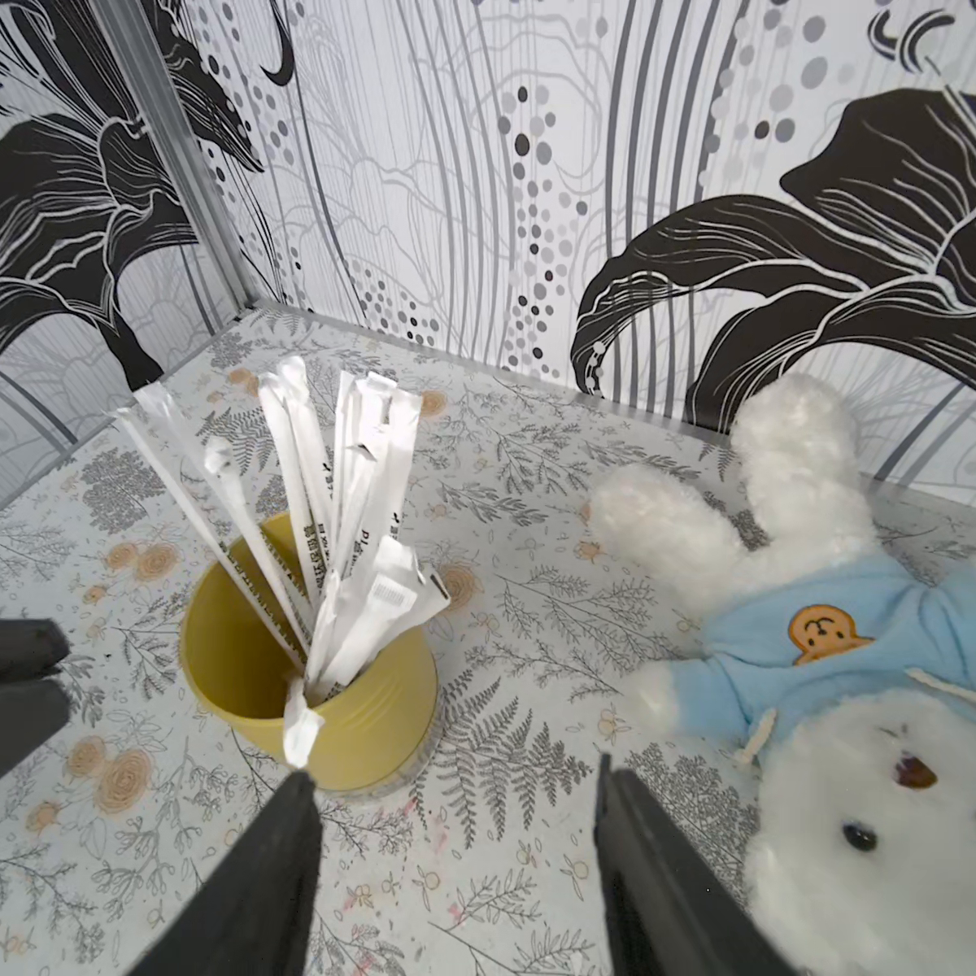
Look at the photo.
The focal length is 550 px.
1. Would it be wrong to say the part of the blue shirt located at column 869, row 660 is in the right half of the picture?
No.
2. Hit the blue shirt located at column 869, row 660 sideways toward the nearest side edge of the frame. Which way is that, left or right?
Right.
